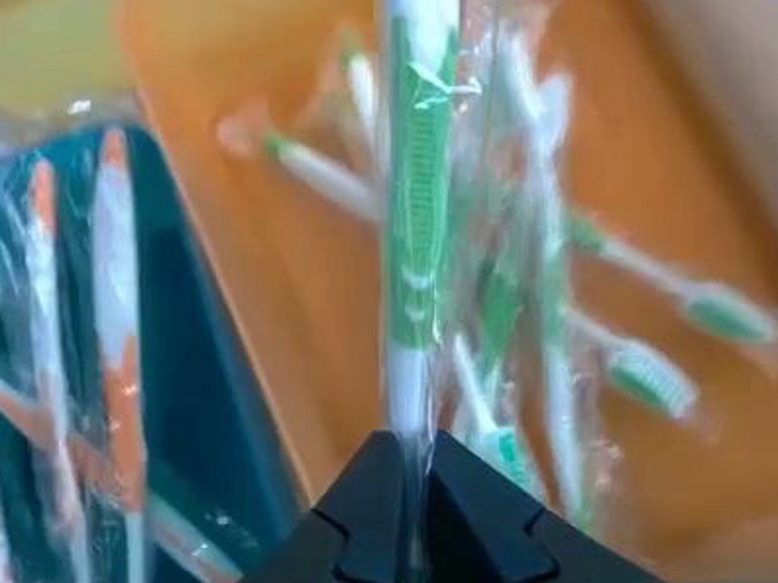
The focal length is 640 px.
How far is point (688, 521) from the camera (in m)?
0.221
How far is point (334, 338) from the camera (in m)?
0.240
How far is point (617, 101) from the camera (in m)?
0.242
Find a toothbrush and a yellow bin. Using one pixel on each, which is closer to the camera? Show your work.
Toothbrush: at (42, 224), depth ≈ 17.9 cm
Yellow bin: at (16, 48), depth ≈ 20.6 cm
Depths: 17.9 < 20.6
Answer: toothbrush
